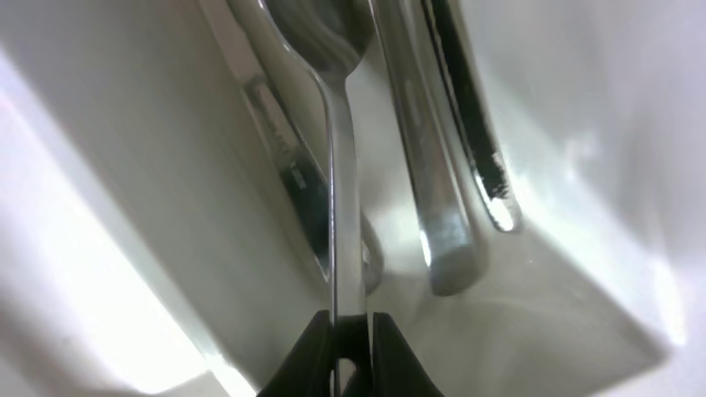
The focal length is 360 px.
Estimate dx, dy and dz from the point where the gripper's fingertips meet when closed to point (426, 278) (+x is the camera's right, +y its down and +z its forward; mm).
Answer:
(29, -5, 39)

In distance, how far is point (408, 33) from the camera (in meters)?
0.108

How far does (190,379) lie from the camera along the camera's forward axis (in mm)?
133

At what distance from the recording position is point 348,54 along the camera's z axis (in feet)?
0.355

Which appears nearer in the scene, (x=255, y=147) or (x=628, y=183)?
(x=255, y=147)

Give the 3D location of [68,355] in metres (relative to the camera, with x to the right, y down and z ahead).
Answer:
(-0.100, 0.057, 0.127)

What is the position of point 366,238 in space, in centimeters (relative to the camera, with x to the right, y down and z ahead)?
(0.6, 1.5, 12.5)

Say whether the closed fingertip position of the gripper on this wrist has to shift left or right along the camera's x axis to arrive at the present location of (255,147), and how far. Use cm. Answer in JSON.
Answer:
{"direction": "left", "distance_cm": 2.8}

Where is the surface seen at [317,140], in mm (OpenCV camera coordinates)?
(-10, -18, 111)

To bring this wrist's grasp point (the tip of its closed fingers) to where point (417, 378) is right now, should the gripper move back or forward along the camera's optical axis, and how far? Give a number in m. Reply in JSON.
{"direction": "back", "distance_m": 0.034}

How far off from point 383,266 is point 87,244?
0.325 feet

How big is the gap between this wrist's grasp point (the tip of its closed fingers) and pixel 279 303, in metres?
0.032

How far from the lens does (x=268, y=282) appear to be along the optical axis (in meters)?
0.117

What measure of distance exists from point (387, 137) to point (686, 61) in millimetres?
105

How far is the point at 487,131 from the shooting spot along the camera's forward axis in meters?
0.120

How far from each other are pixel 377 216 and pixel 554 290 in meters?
0.079

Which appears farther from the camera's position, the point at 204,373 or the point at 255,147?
the point at 204,373

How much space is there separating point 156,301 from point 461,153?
0.117 m

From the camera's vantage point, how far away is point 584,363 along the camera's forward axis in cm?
15.3

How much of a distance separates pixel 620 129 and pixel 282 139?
0.380 ft

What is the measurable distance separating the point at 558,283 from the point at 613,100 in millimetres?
70

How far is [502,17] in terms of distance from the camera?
10.8 cm

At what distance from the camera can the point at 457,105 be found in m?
0.116

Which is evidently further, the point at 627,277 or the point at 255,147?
the point at 627,277

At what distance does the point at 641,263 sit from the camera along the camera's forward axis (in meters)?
0.141
